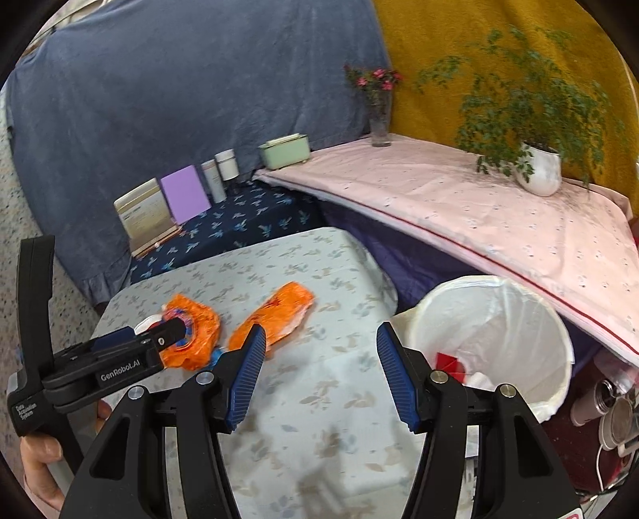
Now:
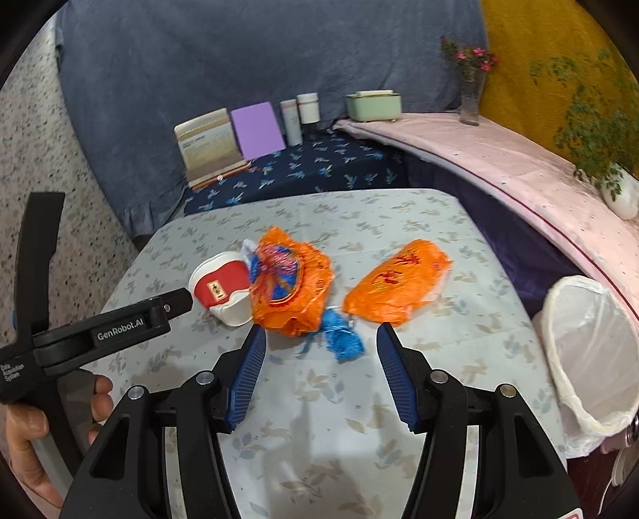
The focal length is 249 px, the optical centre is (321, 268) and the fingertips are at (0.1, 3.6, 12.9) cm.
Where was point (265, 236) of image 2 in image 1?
[170, 302]
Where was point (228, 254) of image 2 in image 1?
[152, 317]
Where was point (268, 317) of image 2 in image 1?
[171, 358]
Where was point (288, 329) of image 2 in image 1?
[187, 366]
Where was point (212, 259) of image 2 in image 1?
[143, 322]
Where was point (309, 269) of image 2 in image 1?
[200, 322]
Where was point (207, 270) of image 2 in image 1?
[139, 331]
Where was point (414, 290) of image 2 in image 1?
[270, 327]
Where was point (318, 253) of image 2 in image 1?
[205, 309]
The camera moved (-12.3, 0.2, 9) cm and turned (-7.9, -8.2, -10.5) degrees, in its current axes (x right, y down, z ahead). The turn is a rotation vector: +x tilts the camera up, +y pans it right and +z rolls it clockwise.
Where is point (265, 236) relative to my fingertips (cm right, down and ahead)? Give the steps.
Same point in image 1: (170, 302)
Lens distortion: too large to triangulate
Depth ≈ 27.6 cm
Right of the camera ≈ -6.3 cm
Down from the camera ≈ -3.7 cm
Offset = (right, down, depth) − fingertips = (-6.3, -3.7, 27.6) − (0.1, 3.6, 12.9) = (-6.4, -7.3, 14.7) cm
Between the fingers? no
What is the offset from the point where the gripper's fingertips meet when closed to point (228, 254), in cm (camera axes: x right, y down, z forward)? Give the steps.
Same point in image 1: (152, 317)
Lens distortion: too large to triangulate
Depth ≈ 30.6 cm
Right of the camera ≈ -12.0 cm
Down from the camera ≈ -1.8 cm
Offset = (right, down, depth) − fingertips = (-12.0, -1.8, 30.6) − (0.1, 3.6, 12.9) = (-12.1, -5.4, 17.7) cm
Between the fingers? no
